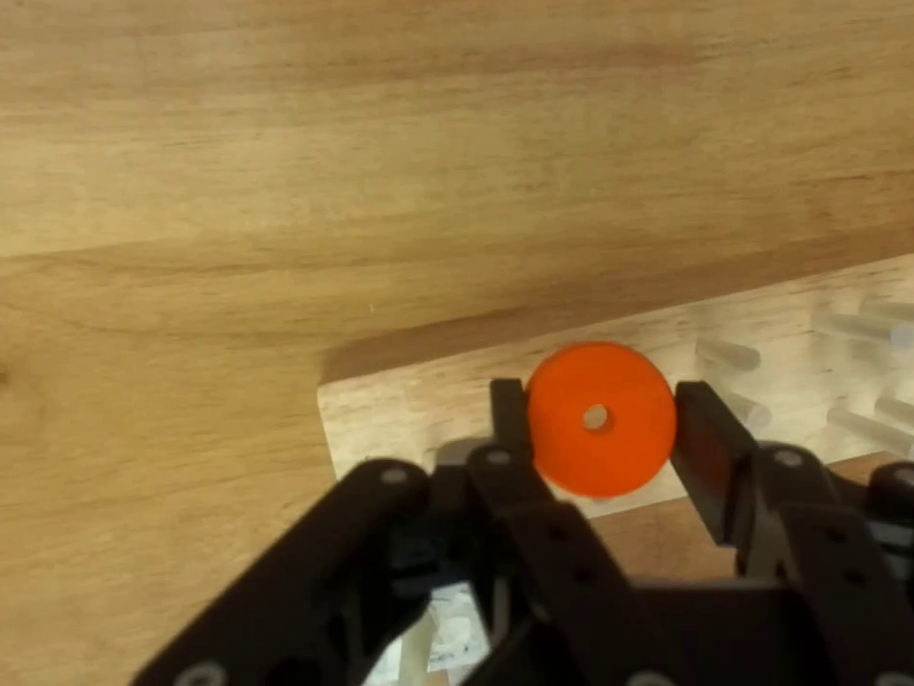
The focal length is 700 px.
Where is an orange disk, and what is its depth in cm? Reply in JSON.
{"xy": [629, 425], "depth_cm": 16.5}
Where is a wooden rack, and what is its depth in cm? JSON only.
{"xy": [794, 372], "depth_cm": 19.5}
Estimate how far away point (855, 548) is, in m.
0.094
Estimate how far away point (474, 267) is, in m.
0.197
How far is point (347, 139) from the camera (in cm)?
19.1
